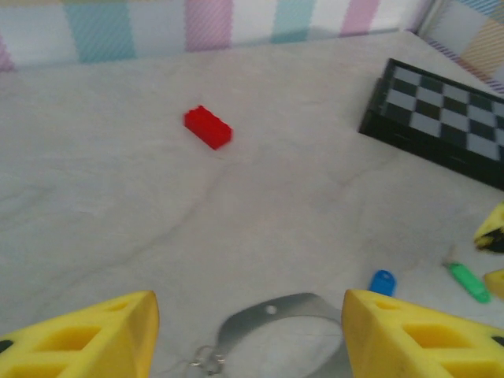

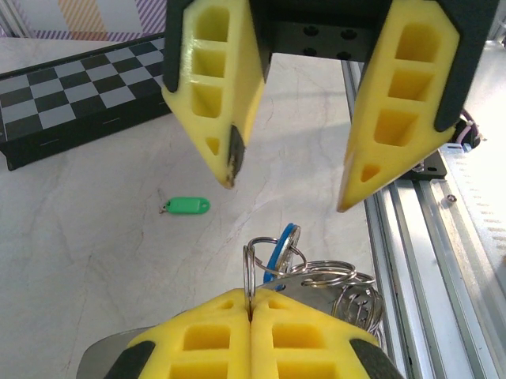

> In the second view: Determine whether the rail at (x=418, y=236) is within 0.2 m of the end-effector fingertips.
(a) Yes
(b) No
(b)
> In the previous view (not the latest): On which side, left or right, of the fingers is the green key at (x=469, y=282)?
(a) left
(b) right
(b)
